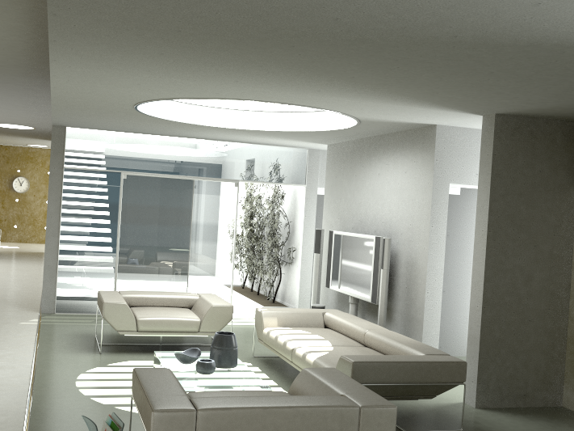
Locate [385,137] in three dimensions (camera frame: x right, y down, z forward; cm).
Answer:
(119, -94, 874)

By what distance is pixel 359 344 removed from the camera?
712 cm

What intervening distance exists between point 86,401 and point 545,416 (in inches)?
160

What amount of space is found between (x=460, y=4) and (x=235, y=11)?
112 cm

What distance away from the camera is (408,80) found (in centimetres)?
526

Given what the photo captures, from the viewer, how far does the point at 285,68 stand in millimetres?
5078

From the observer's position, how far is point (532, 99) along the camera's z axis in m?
5.77

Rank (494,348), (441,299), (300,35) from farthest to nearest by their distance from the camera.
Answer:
(441,299), (494,348), (300,35)

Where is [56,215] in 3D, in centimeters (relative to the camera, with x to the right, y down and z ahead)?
(-331, 0, 1021)

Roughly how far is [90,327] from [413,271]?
430 centimetres

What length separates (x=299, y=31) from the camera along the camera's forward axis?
13.2ft

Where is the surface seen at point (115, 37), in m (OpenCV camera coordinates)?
(-1.06, -1.10, 4.42)

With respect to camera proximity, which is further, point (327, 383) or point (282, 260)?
point (282, 260)

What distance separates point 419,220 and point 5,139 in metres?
17.2

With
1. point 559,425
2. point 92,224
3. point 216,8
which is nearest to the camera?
point 216,8

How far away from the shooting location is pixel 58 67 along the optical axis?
5566 millimetres

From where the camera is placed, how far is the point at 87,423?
15.1ft

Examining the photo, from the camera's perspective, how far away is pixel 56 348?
788cm

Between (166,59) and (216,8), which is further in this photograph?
(166,59)

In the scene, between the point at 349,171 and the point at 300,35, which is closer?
the point at 300,35

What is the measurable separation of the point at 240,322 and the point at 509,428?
5220 millimetres

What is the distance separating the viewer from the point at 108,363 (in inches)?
290

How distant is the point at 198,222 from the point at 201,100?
2.56 meters
